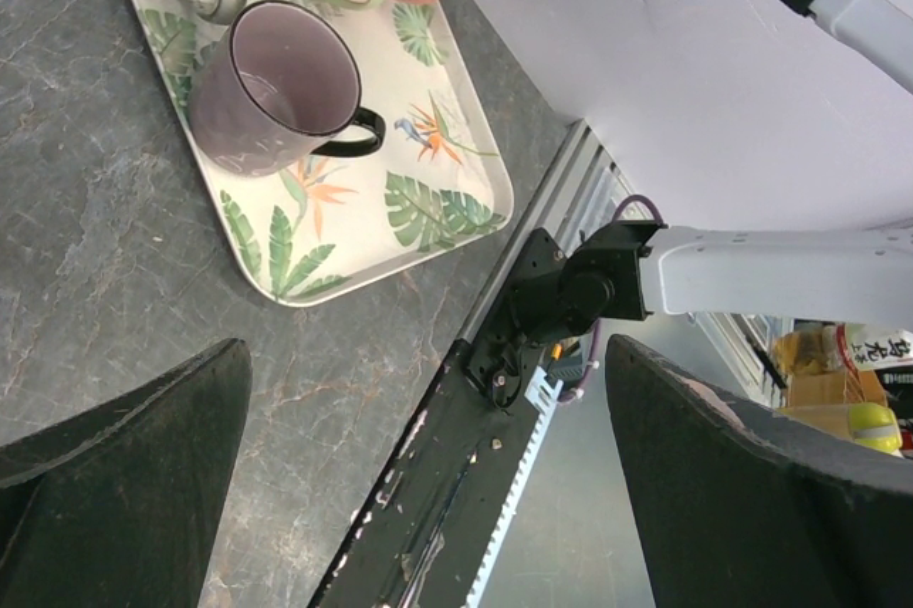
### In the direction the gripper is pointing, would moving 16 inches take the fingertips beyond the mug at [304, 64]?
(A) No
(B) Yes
B

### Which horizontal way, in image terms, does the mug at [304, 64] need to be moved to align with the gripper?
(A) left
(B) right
B

